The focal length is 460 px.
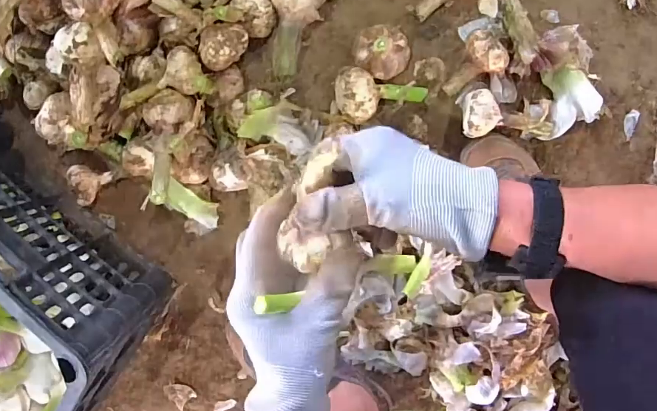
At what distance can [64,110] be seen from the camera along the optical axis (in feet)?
1.302

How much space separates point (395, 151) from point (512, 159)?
0.786 ft

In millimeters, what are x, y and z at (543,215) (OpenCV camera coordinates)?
(131, 6, 255)

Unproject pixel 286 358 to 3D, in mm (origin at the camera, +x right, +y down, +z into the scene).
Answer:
(-25, 96, 274)

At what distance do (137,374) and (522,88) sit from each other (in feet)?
1.957

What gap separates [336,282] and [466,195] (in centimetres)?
9.4

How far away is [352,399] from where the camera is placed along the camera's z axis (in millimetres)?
451

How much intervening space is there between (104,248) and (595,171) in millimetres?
596

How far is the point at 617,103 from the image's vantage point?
0.473 metres

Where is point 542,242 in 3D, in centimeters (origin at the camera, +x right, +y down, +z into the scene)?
(13.3, 2.3, 25.9)

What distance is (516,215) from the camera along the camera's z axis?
25.7 centimetres

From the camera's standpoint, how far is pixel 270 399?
276 mm

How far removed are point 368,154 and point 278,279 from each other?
10.3 cm

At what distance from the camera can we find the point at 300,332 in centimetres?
27.2

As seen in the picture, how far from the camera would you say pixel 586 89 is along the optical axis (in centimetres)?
43.2

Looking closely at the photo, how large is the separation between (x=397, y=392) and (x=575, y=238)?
373 millimetres

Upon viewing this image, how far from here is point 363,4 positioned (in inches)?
18.13

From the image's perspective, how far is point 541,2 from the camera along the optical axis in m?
0.454
